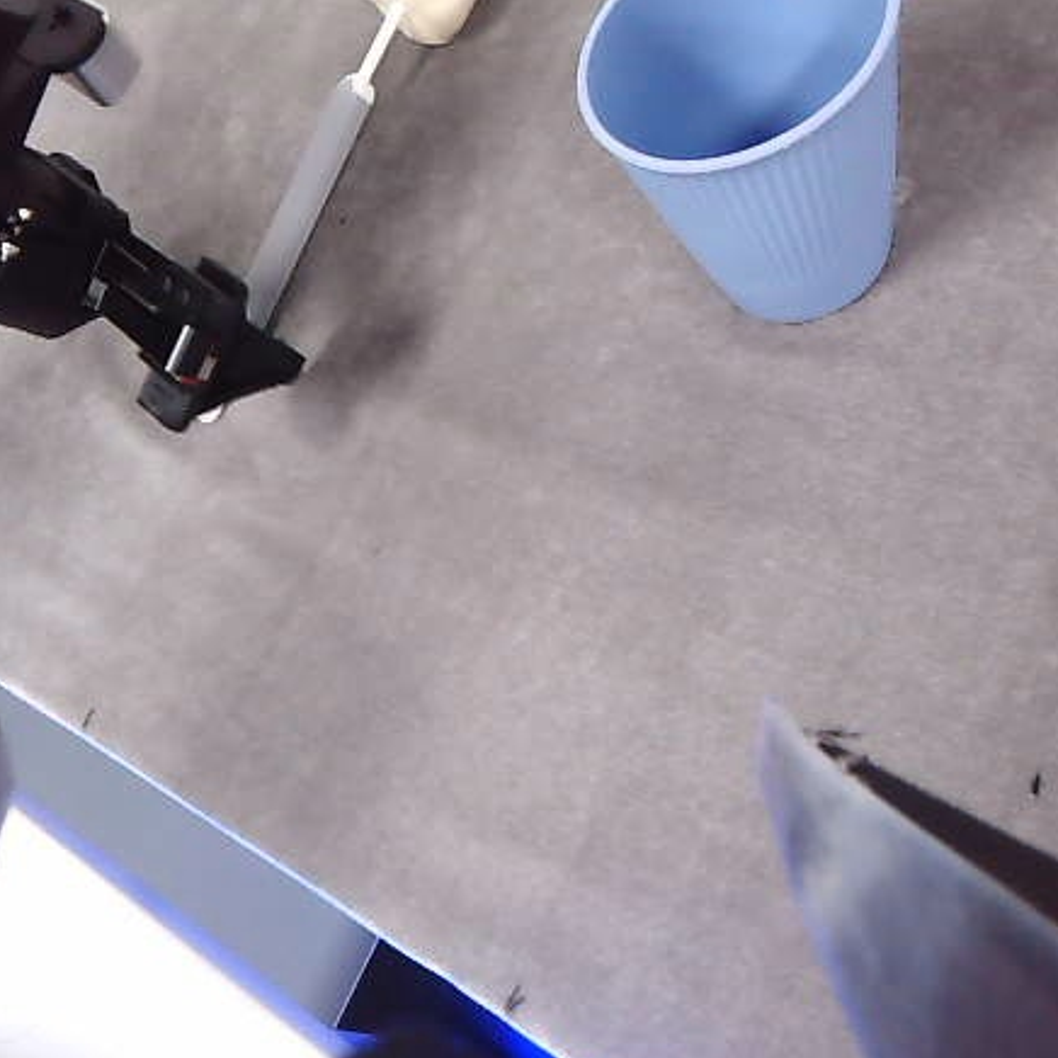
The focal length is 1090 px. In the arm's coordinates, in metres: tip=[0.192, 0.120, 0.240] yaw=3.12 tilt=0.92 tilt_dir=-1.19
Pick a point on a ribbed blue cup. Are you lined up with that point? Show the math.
Ribbed blue cup: pixel (741, 76)
Where the gripper would land if lowered straight down: (762, 967)
Offset right in the picture ~ 0.038 m
Offset up in the picture ~ 0.256 m
Picture right, in the arm's axes = (cos(yaw), sin(yaw)) = (cos(3.12), sin(3.12)) = (-1.000, 0.022)
Picture up, in the arm's axes = (-sin(yaw), cos(yaw)) = (-0.022, -1.000)
Move = offset right * picture right + offset up * picture up = 0.038 * (-1.000, 0.022) + 0.256 * (-0.022, -1.000) = (-0.044, -0.255) m
New position = tip + move = (0.192, 0.120) + (-0.044, -0.255) = (0.148, -0.135) m
Length of the move = sqrt((-0.044)**2 + (-0.255)**2) = 0.259 m
Lined up (within 0.02 m)? 0.259 >= 0.02, so no
